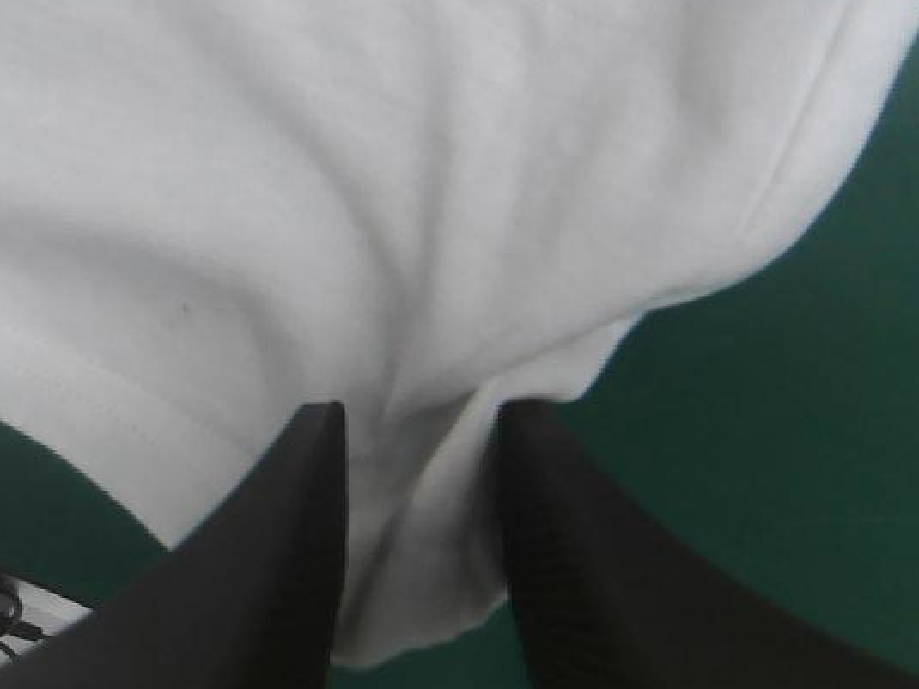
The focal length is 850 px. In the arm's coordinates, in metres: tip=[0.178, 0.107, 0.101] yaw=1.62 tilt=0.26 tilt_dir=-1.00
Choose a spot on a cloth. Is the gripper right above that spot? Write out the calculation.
Cloth: at (227, 150)
Where the gripper would land: (436, 390)
Gap right in the image ≈ -0.039 m
Gap up in the image ≈ 0.032 m
Image right, in the arm's axes = (cos(yaw), sin(yaw)) = (cos(1.62), sin(1.62)) = (-0.049, 0.999)
Image up, in the arm's axes = (-sin(yaw), cos(yaw)) = (-0.999, -0.049)
Move = gap right * image right + gap up * image up = -0.039 * (-0.049, 0.999) + 0.032 * (-0.999, -0.049) = (-0.030, -0.041) m
New position = tip + move = (0.178, 0.107) + (-0.030, -0.041) = (0.148, 0.066) m
Distance to move = sqrt((-0.030)^2 + (-0.041)^2) = 0.051 m
Lined up (within 0.02 m)? 0.051 >= 0.02, so no
